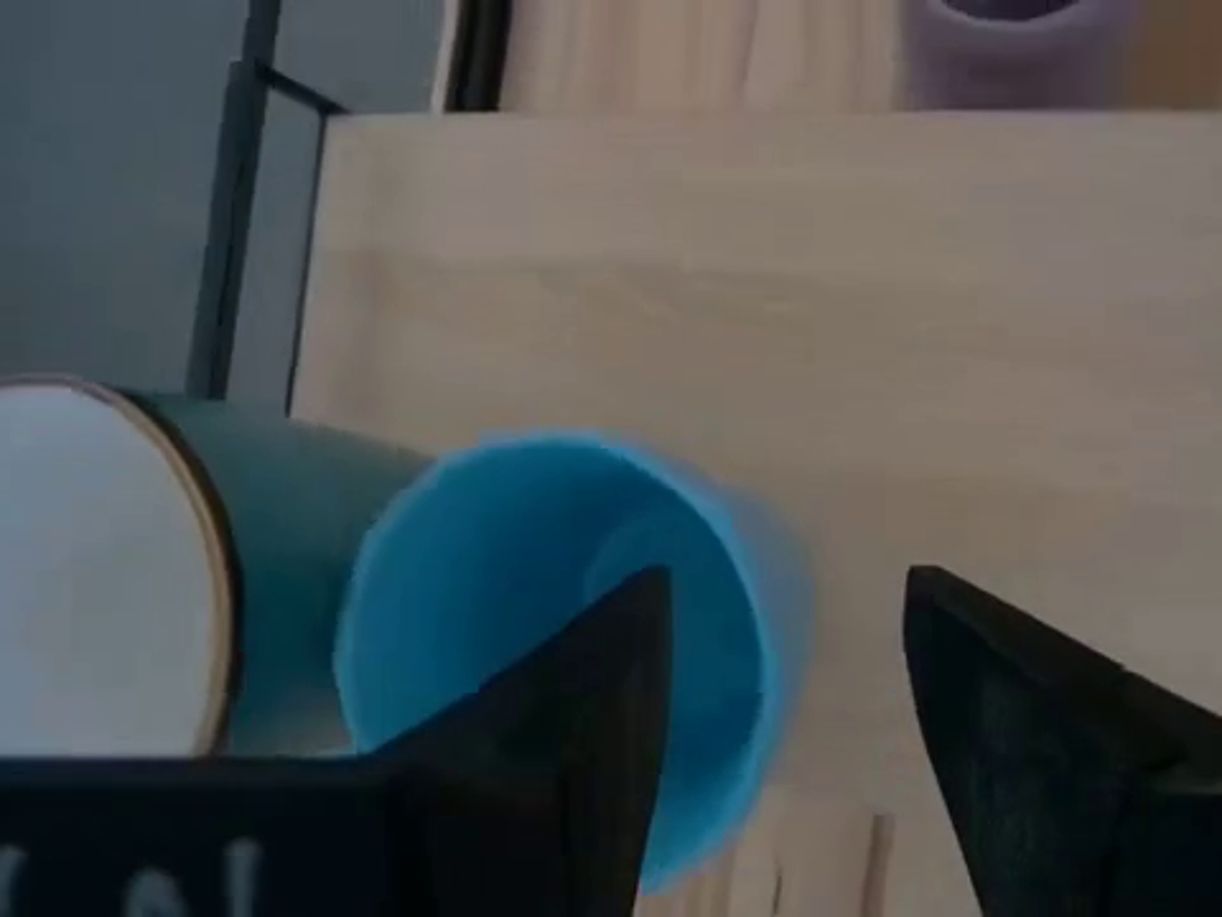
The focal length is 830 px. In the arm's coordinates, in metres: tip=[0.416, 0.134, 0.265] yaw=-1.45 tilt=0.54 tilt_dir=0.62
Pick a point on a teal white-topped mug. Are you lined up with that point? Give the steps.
Teal white-topped mug: at (138, 523)
Spot straight below the gripper: (891, 588)
Offset right in the image ~ -0.117 m
Offset up in the image ~ 0.013 m
Image right, in the arm's axes = (cos(yaw), sin(yaw)) = (cos(-1.45), sin(-1.45)) = (0.121, -0.993)
Image up, in the arm's axes = (-sin(yaw), cos(yaw)) = (0.993, 0.121)
Move = offset right * image right + offset up * image up = -0.117 * (0.121, -0.993) + 0.013 * (0.993, 0.121) = (-0.001, 0.118) m
Target = tip + move = (0.416, 0.134) + (-0.001, 0.118) = (0.415, 0.252) m
Distance to move = sqrt((-0.001)**2 + 0.118**2) = 0.118 m
Lined up (within 0.02 m)? 0.118 >= 0.02, so no
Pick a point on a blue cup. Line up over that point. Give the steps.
Blue cup: at (551, 510)
Spot straight below the gripper: (891, 588)
Offset right in the image ~ -0.068 m
Offset up in the image ~ 0.018 m
Image right, in the arm's axes = (cos(yaw), sin(yaw)) = (cos(-1.45), sin(-1.45)) = (0.121, -0.993)
Image up, in the arm's axes = (-sin(yaw), cos(yaw)) = (0.993, 0.121)
Move = offset right * image right + offset up * image up = -0.068 * (0.121, -0.993) + 0.018 * (0.993, 0.121) = (0.010, 0.070) m
Target = tip + move = (0.416, 0.134) + (0.010, 0.070) = (0.426, 0.204) m
Distance to move = sqrt(0.010**2 + 0.070**2) = 0.071 m
Lined up before moving (within 0.02 m)? 0.071 >= 0.02, so no
